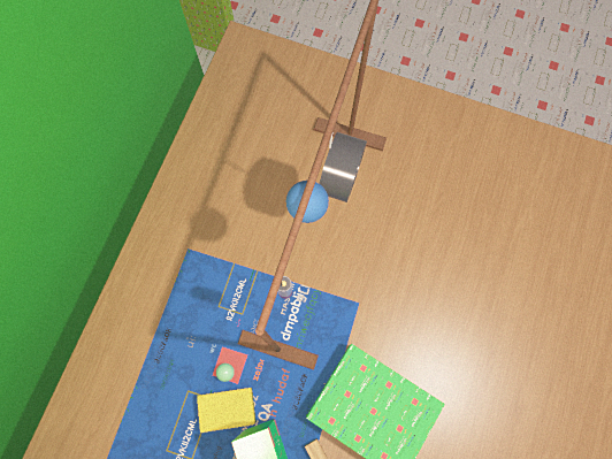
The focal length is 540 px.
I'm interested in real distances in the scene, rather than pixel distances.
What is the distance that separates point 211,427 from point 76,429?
26.8 centimetres

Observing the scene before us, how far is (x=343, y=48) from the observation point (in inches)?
90.83

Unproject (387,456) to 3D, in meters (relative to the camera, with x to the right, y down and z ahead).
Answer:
(0.146, 0.407, 0.965)

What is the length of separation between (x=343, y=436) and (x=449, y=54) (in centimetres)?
181.9

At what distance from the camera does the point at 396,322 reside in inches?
43.03

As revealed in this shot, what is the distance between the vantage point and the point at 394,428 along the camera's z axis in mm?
977

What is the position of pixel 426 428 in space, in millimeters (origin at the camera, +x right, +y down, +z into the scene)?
(218, 362, 977)

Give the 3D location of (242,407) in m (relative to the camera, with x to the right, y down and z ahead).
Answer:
(-0.121, 0.338, 1.017)

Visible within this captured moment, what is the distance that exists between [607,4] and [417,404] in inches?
86.84

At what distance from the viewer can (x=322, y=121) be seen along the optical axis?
3.922ft

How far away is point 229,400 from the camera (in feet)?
3.347

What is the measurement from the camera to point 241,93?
4.032 feet

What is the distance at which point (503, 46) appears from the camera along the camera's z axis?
7.584 ft

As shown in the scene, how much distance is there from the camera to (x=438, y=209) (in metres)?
1.157

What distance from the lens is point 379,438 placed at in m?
0.972
